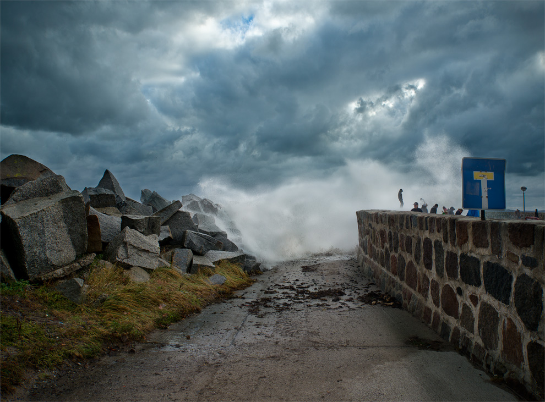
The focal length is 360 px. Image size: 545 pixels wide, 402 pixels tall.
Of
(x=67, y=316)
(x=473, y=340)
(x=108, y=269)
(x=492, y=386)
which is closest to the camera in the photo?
(x=492, y=386)

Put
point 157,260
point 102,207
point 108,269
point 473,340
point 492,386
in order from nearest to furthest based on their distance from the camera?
point 492,386, point 473,340, point 108,269, point 157,260, point 102,207

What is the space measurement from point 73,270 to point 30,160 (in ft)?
9.30

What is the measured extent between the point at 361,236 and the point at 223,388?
717 centimetres

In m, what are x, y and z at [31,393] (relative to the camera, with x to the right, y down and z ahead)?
(-1.98, 1.58, 2.96)

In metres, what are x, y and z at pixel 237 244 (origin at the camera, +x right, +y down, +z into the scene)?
(-1.25, 1.57, 12.91)

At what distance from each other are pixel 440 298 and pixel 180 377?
3005 mm

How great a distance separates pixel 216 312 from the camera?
18.0 ft

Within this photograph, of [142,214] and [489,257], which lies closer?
[489,257]

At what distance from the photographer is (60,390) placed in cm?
305

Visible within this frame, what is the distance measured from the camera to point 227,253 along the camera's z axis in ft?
29.0

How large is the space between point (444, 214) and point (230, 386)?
10.3 ft

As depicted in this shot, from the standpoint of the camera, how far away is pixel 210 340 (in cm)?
432

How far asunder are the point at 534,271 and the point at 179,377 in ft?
9.91

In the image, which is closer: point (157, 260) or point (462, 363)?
point (462, 363)

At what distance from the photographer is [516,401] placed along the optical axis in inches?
104

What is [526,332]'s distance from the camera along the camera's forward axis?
266 cm

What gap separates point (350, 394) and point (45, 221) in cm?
444

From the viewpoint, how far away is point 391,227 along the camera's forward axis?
20.8ft

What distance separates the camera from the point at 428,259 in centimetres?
464

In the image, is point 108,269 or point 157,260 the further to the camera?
point 157,260

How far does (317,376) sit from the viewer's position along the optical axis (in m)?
3.26

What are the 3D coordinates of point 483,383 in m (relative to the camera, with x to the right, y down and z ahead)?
(1.73, 1.49, 2.96)
